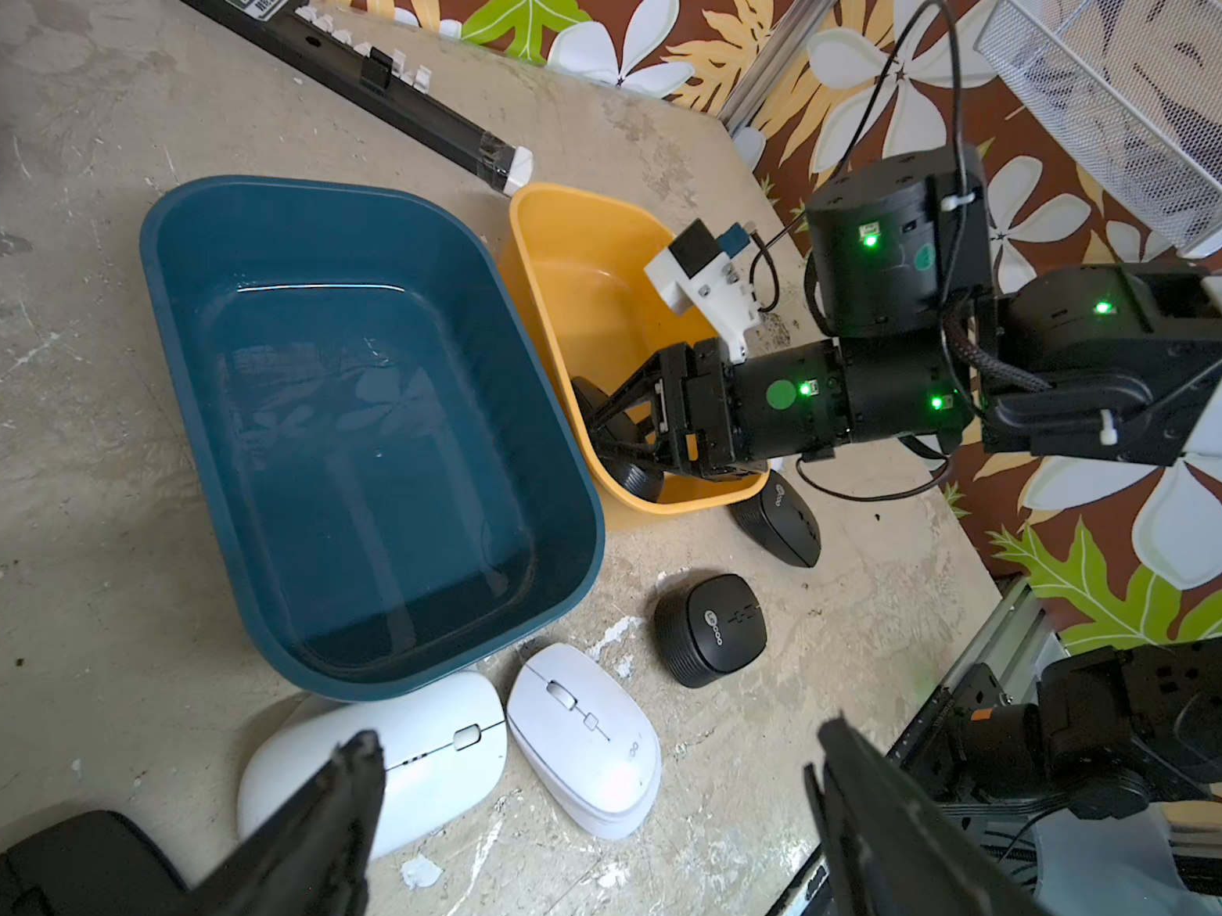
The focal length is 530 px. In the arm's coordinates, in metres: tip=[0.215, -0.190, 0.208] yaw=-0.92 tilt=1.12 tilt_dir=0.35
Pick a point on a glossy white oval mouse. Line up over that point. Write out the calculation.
Glossy white oval mouse: pixel (428, 748)
Going straight down, the gripper lands at: (404, 791)
Error right in the picture ≈ 0.007 m
Error up in the picture ≈ 0.016 m
Picture right, in the arm's axes = (cos(yaw), sin(yaw)) = (cos(-0.92), sin(-0.92)) = (0.606, -0.796)
Picture up, in the arm's axes = (-sin(yaw), cos(yaw)) = (0.796, 0.606)
Move = error right * picture right + error up * picture up = 0.007 * (0.606, -0.796) + 0.016 * (0.796, 0.606) = (0.017, 0.004) m
Target = tip + move = (0.215, -0.190) + (0.017, 0.004) = (0.232, -0.186) m
Distance to move = sqrt(0.017^2 + 0.004^2) = 0.017 m
Lined up before moving (within 0.02 m)? 0.017 < 0.02, so yes
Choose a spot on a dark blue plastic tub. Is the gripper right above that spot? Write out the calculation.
Dark blue plastic tub: pixel (353, 422)
Going straight down, the gripper lands at: (404, 791)
Error right in the picture ≈ -0.059 m
Error up in the picture ≈ 0.169 m
Picture right, in the arm's axes = (cos(yaw), sin(yaw)) = (cos(-0.92), sin(-0.92)) = (0.606, -0.796)
Picture up, in the arm's axes = (-sin(yaw), cos(yaw)) = (0.796, 0.606)
Move = error right * picture right + error up * picture up = -0.059 * (0.606, -0.796) + 0.169 * (0.796, 0.606) = (0.099, 0.149) m
Target = tip + move = (0.215, -0.190) + (0.099, 0.149) = (0.314, -0.041) m
Distance to move = sqrt(0.099^2 + 0.149^2) = 0.179 m
Lined up (within 0.02 m)? 0.179 >= 0.02, so no
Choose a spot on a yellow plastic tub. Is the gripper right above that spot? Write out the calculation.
Yellow plastic tub: pixel (582, 269)
Going straight down, the gripper lands at: (404, 791)
Error right in the picture ≈ 0.077 m
Error up in the picture ≈ 0.365 m
Picture right, in the arm's axes = (cos(yaw), sin(yaw)) = (cos(-0.92), sin(-0.92)) = (0.606, -0.796)
Picture up, in the arm's axes = (-sin(yaw), cos(yaw)) = (0.796, 0.606)
Move = error right * picture right + error up * picture up = 0.077 * (0.606, -0.796) + 0.365 * (0.796, 0.606) = (0.337, 0.160) m
Target = tip + move = (0.215, -0.190) + (0.337, 0.160) = (0.552, -0.030) m
Distance to move = sqrt(0.337^2 + 0.160^2) = 0.373 m
Lined up (within 0.02 m)? 0.373 >= 0.02, so no
